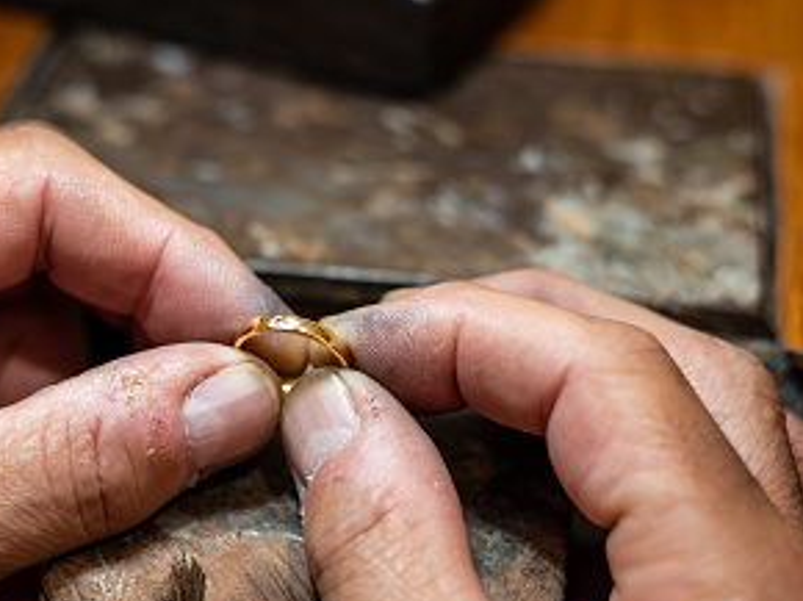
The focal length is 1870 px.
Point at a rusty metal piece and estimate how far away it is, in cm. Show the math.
Position in the image: (441, 173)
Edge pixels: (9, 117), (768, 211)
Span in the image = sqrt((768 - 9)^2 + (211 - 117)^2) = 765 px
True span: about 17.9 cm
Depth = focal length * true span / span in the image = 1870 * 17.9 / 765 = 43.8 cm
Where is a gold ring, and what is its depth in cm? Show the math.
Position in the image: (297, 330)
Edge pixels: (242, 328), (350, 355)
Span in the image = sqrt((350 - 242)^2 + (355 - 328)^2) = 111 px
True span: about 1.9 cm
Depth = focal length * true span / span in the image = 1870 * 1.9 / 111 = 32.0 cm
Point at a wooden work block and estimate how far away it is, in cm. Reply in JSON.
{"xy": [264, 580], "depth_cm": 32.3}
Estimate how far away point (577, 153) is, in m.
0.45
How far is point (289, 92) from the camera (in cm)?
46.9
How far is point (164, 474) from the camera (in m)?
0.32
